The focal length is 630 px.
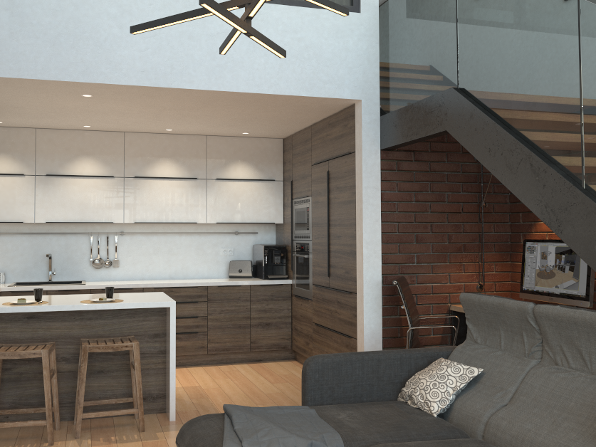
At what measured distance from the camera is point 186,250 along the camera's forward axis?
695cm

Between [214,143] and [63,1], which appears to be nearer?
[63,1]

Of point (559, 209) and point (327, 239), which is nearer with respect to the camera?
point (559, 209)

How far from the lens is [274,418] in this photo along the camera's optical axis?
10.1 ft

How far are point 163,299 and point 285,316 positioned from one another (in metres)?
2.24

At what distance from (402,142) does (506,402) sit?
2.19m

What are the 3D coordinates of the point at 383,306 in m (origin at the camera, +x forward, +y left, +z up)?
(5.06, -0.68, -0.66)

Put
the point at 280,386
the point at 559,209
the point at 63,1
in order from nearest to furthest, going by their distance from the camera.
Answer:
the point at 559,209, the point at 63,1, the point at 280,386

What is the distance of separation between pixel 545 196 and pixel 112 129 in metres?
4.46

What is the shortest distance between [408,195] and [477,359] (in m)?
1.92

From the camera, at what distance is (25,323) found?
4411 millimetres

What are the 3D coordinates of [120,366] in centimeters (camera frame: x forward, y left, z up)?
(461, 130, -105)

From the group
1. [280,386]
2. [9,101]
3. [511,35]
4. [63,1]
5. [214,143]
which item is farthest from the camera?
[214,143]

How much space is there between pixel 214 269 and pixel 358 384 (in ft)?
12.3

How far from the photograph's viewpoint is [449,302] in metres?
5.26

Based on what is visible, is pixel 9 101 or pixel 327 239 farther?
pixel 327 239

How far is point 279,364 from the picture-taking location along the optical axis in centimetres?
648

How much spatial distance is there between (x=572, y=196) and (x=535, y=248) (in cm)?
191

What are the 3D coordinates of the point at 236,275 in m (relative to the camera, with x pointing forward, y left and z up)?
(6.94, 0.67, -0.57)

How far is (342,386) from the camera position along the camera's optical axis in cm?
353

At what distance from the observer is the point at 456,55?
412 centimetres

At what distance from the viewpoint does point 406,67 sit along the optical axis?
4746 mm

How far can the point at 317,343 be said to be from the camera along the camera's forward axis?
5990 millimetres
